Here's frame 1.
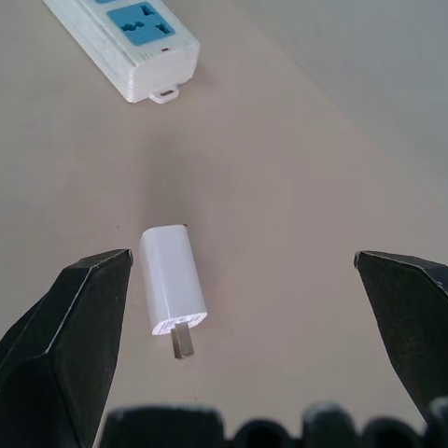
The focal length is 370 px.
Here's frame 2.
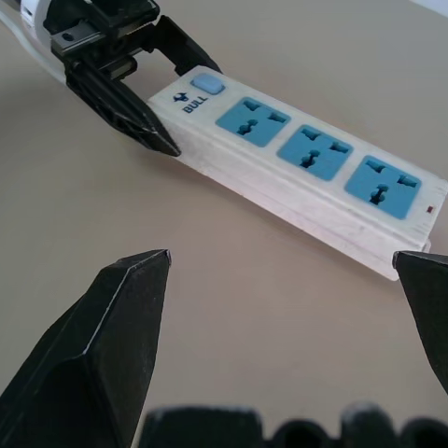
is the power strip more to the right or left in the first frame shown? left
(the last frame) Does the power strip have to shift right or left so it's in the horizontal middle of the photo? left
